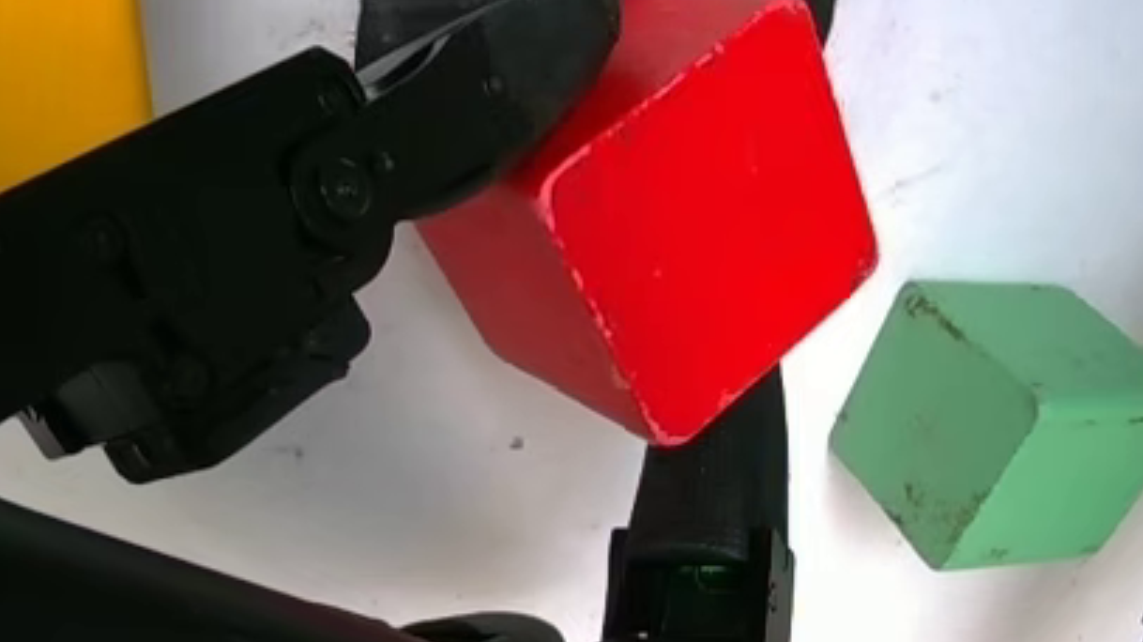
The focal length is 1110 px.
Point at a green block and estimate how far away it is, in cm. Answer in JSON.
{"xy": [1006, 420], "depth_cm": 22.3}
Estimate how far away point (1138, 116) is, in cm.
24.1
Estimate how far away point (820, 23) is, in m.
0.20
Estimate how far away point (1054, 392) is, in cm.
22.0
